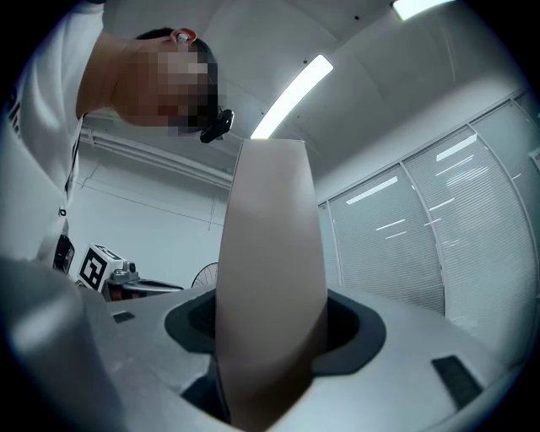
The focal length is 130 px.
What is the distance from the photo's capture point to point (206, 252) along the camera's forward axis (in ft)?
6.295

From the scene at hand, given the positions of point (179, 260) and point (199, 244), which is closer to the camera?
point (179, 260)

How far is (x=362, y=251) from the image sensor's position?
4.224ft

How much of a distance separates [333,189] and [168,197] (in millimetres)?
2747

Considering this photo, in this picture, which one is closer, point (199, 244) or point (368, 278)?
point (368, 278)

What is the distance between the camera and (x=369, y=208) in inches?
52.12

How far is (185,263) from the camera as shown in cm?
167.9

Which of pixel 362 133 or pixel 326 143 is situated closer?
pixel 362 133

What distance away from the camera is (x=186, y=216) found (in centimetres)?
192.4

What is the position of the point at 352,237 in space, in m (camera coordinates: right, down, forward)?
(1.016, 0.261, 1.439)

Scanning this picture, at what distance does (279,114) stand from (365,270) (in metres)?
2.025

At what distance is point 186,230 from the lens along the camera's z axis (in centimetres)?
185.9

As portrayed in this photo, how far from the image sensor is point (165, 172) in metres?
1.913

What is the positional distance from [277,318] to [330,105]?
2703mm

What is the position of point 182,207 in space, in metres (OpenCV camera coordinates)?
(-1.529, -0.152, 1.933)

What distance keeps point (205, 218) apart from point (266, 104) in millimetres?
2238

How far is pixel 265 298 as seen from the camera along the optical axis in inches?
2.60
